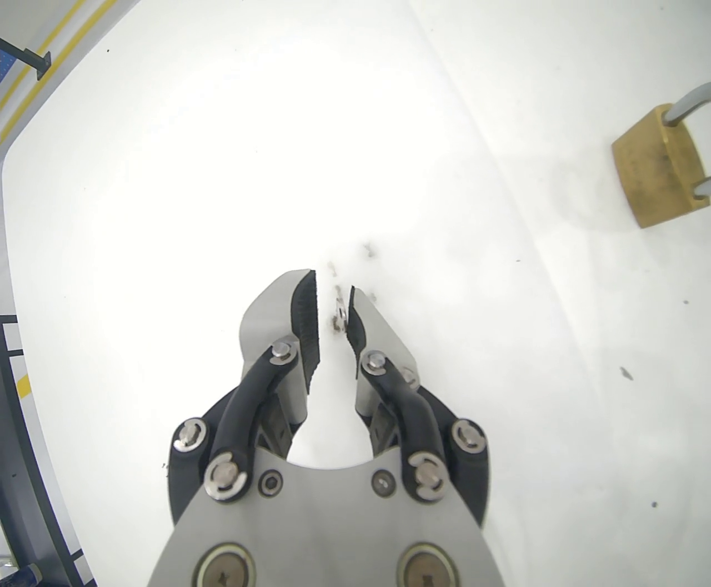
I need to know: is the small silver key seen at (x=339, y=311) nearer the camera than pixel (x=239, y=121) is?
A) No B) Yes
B

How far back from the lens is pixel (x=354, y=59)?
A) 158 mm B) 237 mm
A

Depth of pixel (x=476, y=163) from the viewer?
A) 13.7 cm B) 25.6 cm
A

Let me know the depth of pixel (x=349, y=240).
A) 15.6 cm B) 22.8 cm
A

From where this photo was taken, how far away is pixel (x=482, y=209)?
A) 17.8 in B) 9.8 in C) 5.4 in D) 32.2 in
C

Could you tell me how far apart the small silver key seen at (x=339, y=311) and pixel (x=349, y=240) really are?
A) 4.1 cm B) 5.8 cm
A

